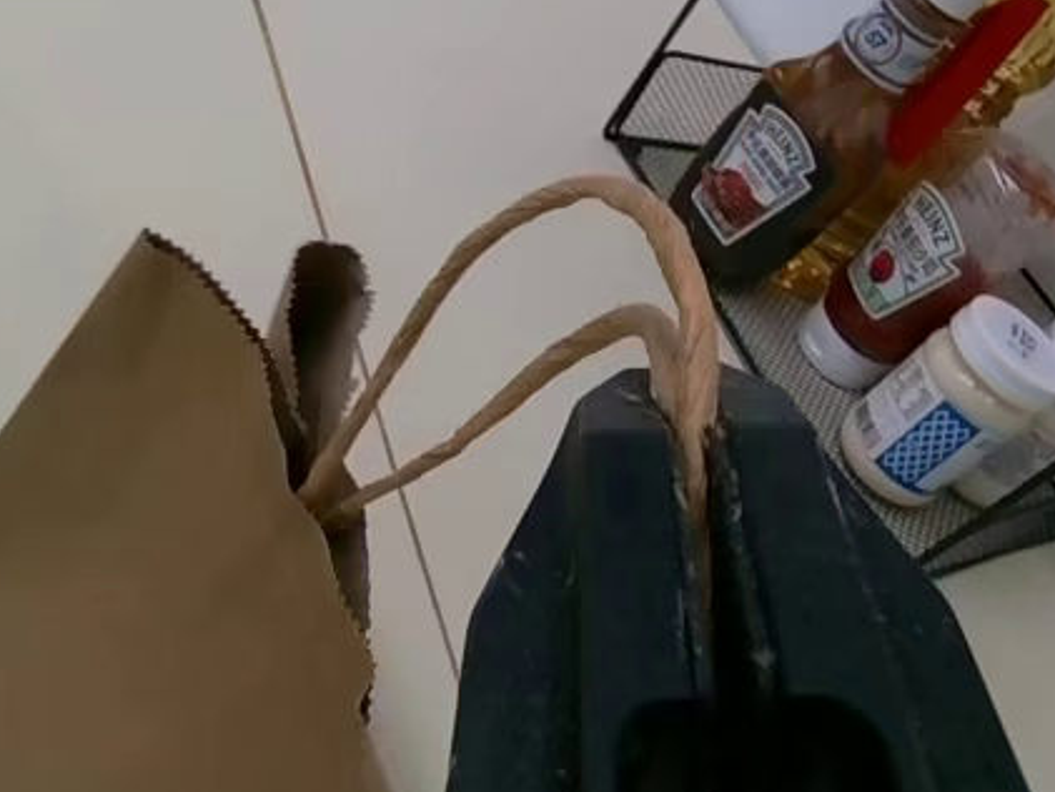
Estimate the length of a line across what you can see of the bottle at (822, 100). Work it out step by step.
True span ≈ 7.0 cm
Edge pixels: (785, 64), (881, 159)
Apparent span = √((881 - 785)² + (159 - 64)²) = 135 px
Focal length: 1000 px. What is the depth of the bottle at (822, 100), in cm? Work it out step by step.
Distance = focal length × true span / apparent span = 1000 × 7.0 / 135 = 51.9 cm
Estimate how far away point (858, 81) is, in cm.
48.8
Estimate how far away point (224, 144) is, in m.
0.437
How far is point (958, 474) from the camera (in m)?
0.480
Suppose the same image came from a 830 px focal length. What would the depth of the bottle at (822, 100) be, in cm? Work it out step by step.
Distance = focal length × true span / apparent span = 830 × 7.0 / 135 = 43.0 cm
